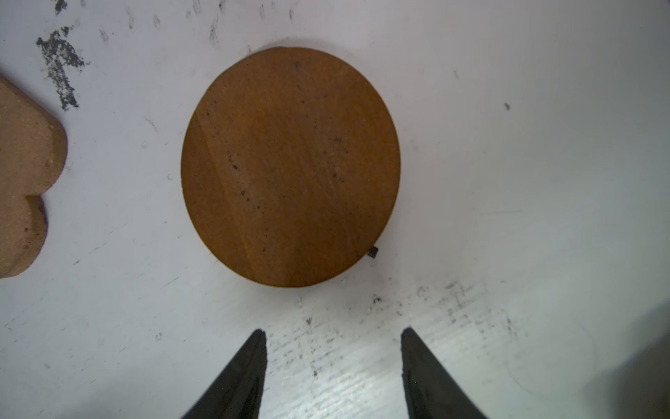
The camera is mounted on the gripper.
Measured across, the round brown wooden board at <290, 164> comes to 10.9 centimetres.
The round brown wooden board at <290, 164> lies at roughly 11.5 centimetres from the camera.
